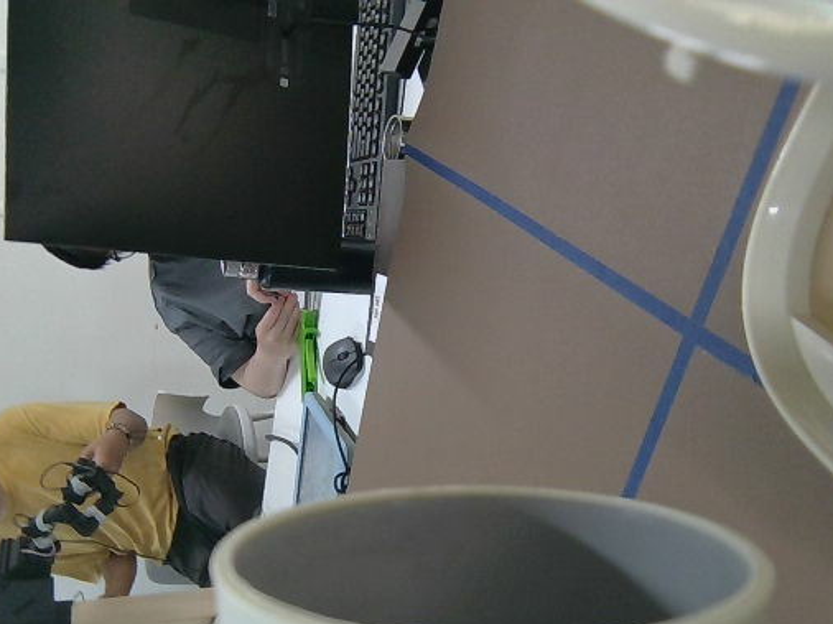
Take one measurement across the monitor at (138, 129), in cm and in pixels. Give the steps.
Actual size: about 31.4 cm
Edge pixels: (5, 127), (345, 134)
Size in pixels = sqrt((345 - 5)^2 + (134 - 127)^2) = 340 px
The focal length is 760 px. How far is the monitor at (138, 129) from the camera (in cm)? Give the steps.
Distance = focal length * actual size / size in pixels = 760 * 31.4 / 340 = 70.2 cm
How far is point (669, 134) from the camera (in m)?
0.412
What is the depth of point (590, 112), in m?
0.472
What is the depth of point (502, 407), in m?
0.569
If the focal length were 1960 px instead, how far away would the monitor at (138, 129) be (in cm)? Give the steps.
Distance = focal length * actual size / size in pixels = 1960 * 31.4 / 340 = 181.0 cm
